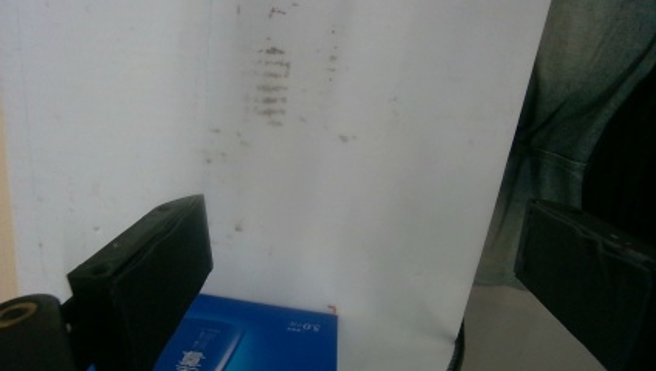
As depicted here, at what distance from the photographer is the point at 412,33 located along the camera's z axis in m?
0.304

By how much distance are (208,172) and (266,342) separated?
0.578ft

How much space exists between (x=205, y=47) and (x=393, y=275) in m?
0.297

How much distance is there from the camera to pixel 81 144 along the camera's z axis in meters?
0.337

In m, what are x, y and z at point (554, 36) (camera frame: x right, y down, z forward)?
(0.268, -0.177, 0.394)

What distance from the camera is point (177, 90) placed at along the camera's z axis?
32.1 cm

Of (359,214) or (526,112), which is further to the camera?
(526,112)

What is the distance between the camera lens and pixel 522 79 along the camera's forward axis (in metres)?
0.310

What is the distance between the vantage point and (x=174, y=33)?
1.014ft

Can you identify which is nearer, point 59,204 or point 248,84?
point 248,84

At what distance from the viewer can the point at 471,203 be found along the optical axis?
13.38 inches

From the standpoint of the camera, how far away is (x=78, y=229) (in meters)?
0.360

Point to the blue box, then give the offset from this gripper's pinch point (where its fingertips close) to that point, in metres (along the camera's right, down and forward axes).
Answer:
(248, 340), offset (-0.086, 0.139, 0.204)

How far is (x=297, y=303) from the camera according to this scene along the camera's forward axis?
373mm

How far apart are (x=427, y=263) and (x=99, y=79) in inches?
14.83

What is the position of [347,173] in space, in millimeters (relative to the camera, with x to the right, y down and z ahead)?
(19, -12, 336)

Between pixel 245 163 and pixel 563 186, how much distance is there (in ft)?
1.317

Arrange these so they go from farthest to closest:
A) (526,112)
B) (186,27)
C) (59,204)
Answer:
1. (526,112)
2. (59,204)
3. (186,27)
